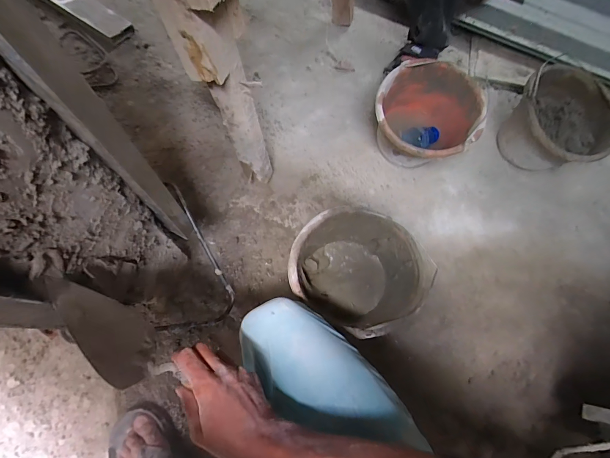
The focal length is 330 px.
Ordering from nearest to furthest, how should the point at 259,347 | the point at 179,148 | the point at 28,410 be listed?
the point at 259,347, the point at 28,410, the point at 179,148

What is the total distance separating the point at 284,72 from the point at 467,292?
0.715 meters

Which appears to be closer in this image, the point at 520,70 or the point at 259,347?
the point at 259,347

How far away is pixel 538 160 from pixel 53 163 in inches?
35.73

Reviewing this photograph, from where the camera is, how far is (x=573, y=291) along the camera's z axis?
737mm

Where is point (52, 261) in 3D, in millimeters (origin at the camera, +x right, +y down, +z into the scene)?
(-245, 32, 320)

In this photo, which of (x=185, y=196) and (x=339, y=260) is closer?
(x=339, y=260)

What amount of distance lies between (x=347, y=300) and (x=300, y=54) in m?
0.660

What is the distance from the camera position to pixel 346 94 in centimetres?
87.7

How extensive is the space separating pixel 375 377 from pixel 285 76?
29.47 inches

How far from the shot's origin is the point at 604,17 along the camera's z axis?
0.915m

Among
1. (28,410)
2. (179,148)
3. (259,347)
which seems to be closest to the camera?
(259,347)

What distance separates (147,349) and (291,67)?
0.769m

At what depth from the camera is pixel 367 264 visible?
698 millimetres

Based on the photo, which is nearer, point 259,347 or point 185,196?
point 259,347

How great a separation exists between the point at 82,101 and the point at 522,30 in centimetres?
105.2

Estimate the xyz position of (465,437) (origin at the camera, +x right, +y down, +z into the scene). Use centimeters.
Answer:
(31.4, 40.6, 64.4)

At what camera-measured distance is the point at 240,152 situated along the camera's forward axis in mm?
683

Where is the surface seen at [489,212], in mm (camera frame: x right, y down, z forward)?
(450, -41, 805)

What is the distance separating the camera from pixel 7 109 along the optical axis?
0.229m

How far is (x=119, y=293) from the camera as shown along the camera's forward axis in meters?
0.466

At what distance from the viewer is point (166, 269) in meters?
0.582

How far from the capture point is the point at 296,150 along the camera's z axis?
2.667ft
